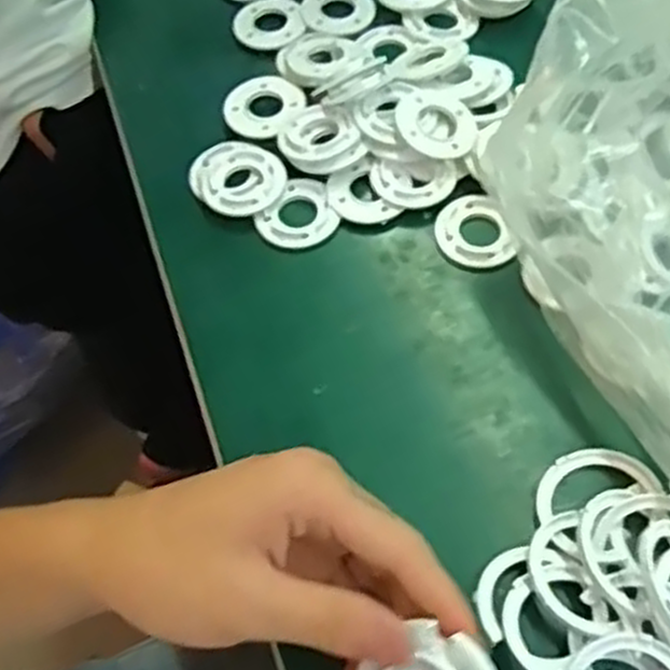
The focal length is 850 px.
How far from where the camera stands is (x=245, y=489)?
287 millimetres

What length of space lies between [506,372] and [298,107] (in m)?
0.19

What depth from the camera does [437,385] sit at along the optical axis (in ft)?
1.31

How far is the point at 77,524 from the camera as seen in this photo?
0.31 meters

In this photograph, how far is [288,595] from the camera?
27.5 cm

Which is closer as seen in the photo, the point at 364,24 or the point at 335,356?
the point at 335,356

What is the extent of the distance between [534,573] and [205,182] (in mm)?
257

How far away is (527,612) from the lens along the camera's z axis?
350mm

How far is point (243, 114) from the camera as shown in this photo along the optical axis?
1.586 ft

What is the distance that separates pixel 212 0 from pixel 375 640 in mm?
430

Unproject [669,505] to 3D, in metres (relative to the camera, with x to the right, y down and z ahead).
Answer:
(0.136, 0.069, 0.346)

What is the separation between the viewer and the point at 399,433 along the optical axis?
15.30 inches

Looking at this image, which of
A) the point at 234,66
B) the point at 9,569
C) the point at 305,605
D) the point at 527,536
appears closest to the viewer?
the point at 305,605

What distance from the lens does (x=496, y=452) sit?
0.38m

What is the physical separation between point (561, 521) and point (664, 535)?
4.0 cm

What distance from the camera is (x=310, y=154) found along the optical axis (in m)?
0.45

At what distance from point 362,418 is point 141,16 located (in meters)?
0.32

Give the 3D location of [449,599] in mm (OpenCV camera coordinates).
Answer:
(38, 86, 281)

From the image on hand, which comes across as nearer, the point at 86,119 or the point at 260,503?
the point at 260,503

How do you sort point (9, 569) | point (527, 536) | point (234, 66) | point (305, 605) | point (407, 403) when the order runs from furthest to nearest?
point (234, 66), point (407, 403), point (527, 536), point (9, 569), point (305, 605)

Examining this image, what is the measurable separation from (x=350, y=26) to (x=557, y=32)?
0.18 meters

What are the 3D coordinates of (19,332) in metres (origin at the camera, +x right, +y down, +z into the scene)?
(-0.453, -0.004, 1.240)

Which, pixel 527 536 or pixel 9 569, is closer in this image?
pixel 9 569
